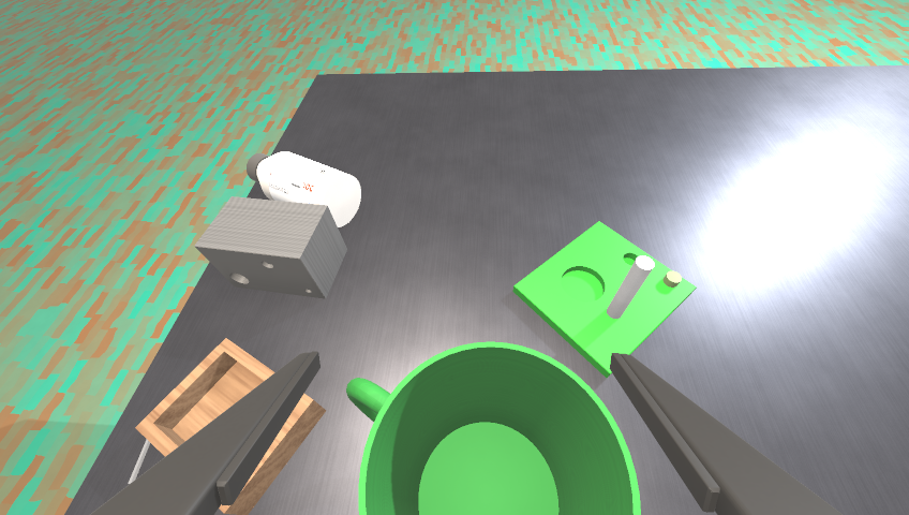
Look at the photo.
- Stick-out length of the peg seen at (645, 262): 65 millimetres
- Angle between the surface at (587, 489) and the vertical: 2 deg
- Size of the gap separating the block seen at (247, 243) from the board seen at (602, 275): 157 millimetres
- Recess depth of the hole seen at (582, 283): 7 millimetres
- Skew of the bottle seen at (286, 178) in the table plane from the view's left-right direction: 29 deg
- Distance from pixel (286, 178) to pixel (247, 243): 85 millimetres
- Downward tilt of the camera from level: 53 deg
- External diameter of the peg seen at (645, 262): 11 millimetres
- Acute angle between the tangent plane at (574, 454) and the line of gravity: 2 deg
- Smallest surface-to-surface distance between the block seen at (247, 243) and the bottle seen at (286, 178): 11 millimetres
